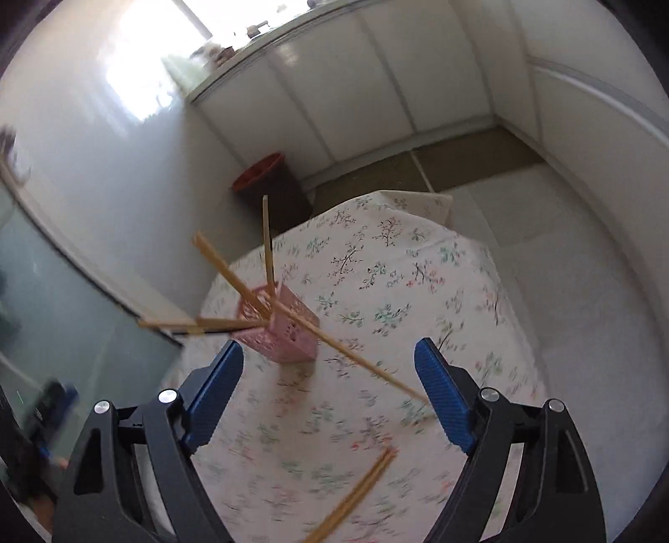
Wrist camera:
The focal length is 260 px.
The counter at (418, 293) is at a depth of 323 millimeters.
The distance between the lens and the spot at pixel (404, 369) is 271 millimeters.
The picture puts the spot at pixel (440, 137) at a depth of 978 millimeters.
The spot at pixel (482, 148) has a depth from the camera of 831 millimeters.
The distance of the counter at (418, 293) from the spot at pixel (189, 446) is about 313 millimeters.
